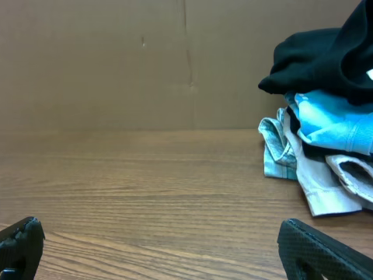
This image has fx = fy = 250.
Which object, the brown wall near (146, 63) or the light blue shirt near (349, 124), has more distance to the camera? the brown wall
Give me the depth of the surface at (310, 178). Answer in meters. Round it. about 0.35 m
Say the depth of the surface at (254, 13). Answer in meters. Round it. about 0.50 m
